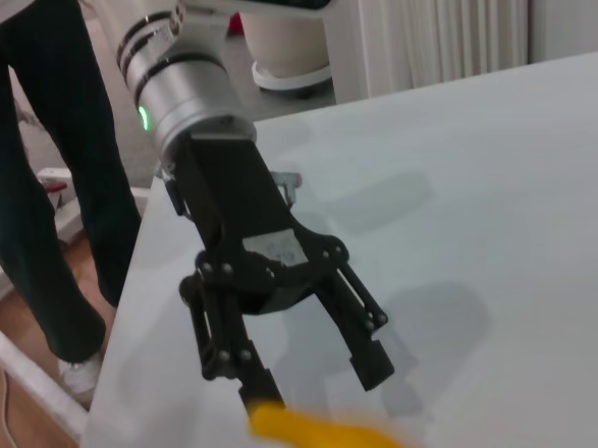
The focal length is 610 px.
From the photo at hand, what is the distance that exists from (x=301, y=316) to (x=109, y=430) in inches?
5.31

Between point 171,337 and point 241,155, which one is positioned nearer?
point 241,155

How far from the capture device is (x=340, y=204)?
0.50m

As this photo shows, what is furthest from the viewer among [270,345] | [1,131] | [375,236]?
[1,131]

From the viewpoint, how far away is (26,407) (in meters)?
1.36

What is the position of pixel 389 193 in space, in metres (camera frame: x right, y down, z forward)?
(0.073, -0.024, 0.498)

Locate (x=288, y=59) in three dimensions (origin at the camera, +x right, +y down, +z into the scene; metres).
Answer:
(-0.034, -0.556, 2.089)

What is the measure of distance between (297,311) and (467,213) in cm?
14.9

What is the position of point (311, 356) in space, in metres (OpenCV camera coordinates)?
(0.008, 0.082, 0.379)

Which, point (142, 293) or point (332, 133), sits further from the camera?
point (332, 133)

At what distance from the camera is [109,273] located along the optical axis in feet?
4.70

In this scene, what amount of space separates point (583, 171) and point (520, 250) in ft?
0.34

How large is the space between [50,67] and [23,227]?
0.29 metres

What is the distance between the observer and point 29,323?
1.62 metres

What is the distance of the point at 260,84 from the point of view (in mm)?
2211

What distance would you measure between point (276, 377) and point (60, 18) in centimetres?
91.7

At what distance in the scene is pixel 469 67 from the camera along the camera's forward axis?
1.61 m

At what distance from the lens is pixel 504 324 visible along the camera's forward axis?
368mm

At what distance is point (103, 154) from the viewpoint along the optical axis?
1.26 metres

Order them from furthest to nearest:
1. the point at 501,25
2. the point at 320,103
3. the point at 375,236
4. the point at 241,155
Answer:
the point at 320,103
the point at 501,25
the point at 375,236
the point at 241,155

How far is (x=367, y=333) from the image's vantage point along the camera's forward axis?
29.3 centimetres

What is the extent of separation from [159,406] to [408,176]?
0.882 feet
